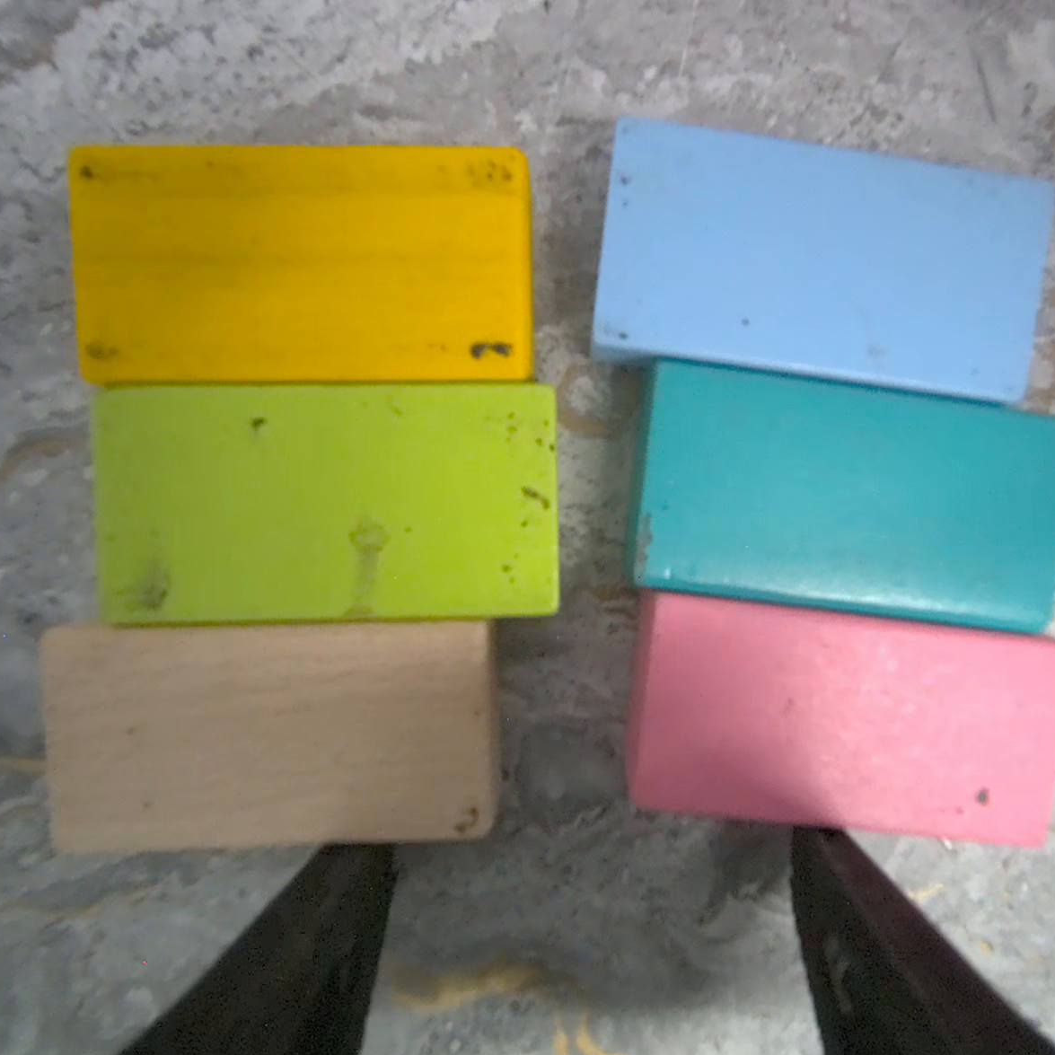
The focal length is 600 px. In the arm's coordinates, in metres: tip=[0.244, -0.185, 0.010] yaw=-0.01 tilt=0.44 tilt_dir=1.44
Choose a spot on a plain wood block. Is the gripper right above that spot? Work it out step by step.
Plain wood block: at (226, 734)
Going straight down, the gripper lands at: (593, 838)
Gap right in the picture ≈ -0.051 m
Gap up in the picture ≈ 0.022 m
Picture right, in the arm's axes = (cos(yaw), sin(yaw)) = (cos(-0.01), sin(-0.01)) = (1.000, -0.010)
Picture up, in the arm's axes = (-sin(yaw), cos(yaw)) = (0.010, 1.000)
Move = gap right × picture right + gap up × picture up = -0.051 × (1.000, -0.010) + 0.022 × (0.010, 1.000) = (-0.051, 0.023) m
Target = tip + move = (0.244, -0.185) + (-0.051, 0.023) = (0.193, -0.162) m
Distance to move = √((-0.051)² + 0.023²) = 0.056 m
Lined up (within 0.02 m)? 0.056 ≥ 0.02, so no
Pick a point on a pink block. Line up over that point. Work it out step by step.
Pink block: at (801, 716)
Going straight down, the gripper lands at: (593, 838)
Gap right in the picture ≈ 0.028 m
Gap up in the picture ≈ 0.023 m
Picture right, in the arm's axes = (cos(yaw), sin(yaw)) = (cos(-0.01), sin(-0.01)) = (1.000, -0.010)
Picture up, in the arm's axes = (-sin(yaw), cos(yaw)) = (0.010, 1.000)
Move = gap right × picture right + gap up × picture up = 0.028 × (1.000, -0.010) + 0.023 × (0.010, 1.000) = (0.028, 0.023) m
Target = tip + move = (0.244, -0.185) + (0.028, 0.023) = (0.272, -0.162) m
Distance to move = √(0.028² + 0.023²) = 0.036 m
Lined up to begin with (within 0.02 m)? 0.036 ≥ 0.02, so no
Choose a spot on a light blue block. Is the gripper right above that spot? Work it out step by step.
Light blue block: at (783, 256)
Going straight down, the gripper lands at: (593, 838)
Gap right in the picture ≈ 0.024 m
Gap up in the picture ≈ 0.082 m
Picture right, in the arm's axes = (cos(yaw), sin(yaw)) = (cos(-0.01), sin(-0.01)) = (1.000, -0.010)
Picture up, in the arm's axes = (-sin(yaw), cos(yaw)) = (0.010, 1.000)
Move = gap right × picture right + gap up × picture up = 0.024 × (1.000, -0.010) + 0.082 × (0.010, 1.000) = (0.025, 0.082) m
Target = tip + move = (0.244, -0.185) + (0.025, 0.082) = (0.269, -0.103) m
Distance to move = √(0.025² + 0.082²) = 0.086 m
Lined up (within 0.02 m)? 0.086 ≥ 0.02, so no
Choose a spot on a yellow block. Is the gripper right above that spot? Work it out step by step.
Yellow block: at (262, 263)
Going straight down, the gripper lands at: (593, 838)
Gap right in the picture ≈ -0.044 m
Gap up in the picture ≈ 0.082 m
Picture right, in the arm's axes = (cos(yaw), sin(yaw)) = (cos(-0.01), sin(-0.01)) = (1.000, -0.010)
Picture up, in the arm's axes = (-sin(yaw), cos(yaw)) = (0.010, 1.000)
Move = gap right × picture right + gap up × picture up = -0.044 × (1.000, -0.010) + 0.082 × (0.010, 1.000) = (-0.043, 0.082) m
Target = tip + move = (0.244, -0.185) + (-0.043, 0.082) = (0.201, -0.103) m
Distance to move = √((-0.043)² + 0.082²) = 0.093 m
Lined up (within 0.02 m)? 0.093 ≥ 0.02, so no
